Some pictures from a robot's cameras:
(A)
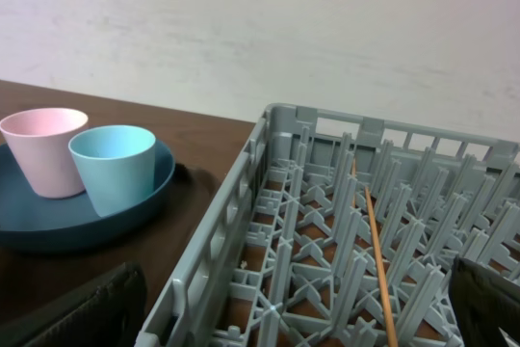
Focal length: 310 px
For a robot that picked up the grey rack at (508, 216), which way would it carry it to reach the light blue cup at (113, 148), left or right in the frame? left
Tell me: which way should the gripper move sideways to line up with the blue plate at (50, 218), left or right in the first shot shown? left
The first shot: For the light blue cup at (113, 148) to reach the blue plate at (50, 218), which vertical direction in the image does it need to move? down
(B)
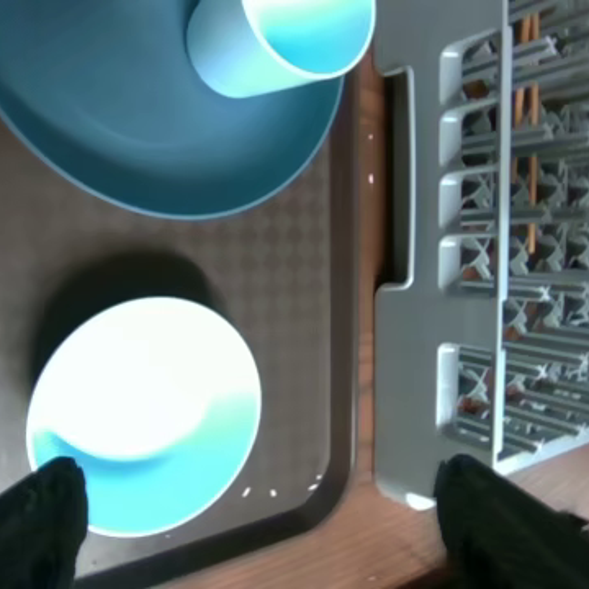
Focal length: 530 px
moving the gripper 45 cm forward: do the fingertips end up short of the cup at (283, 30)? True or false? false
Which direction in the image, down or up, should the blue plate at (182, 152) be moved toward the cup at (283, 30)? up
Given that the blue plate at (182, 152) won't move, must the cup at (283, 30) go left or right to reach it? left
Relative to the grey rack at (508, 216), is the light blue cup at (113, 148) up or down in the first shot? up
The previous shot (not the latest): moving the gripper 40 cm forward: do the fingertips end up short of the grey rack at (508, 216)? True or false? false
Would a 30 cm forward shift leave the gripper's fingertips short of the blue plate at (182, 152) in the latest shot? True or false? false
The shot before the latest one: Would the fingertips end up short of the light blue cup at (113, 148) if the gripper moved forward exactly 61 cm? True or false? false
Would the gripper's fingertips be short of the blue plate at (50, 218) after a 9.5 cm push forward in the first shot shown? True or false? true
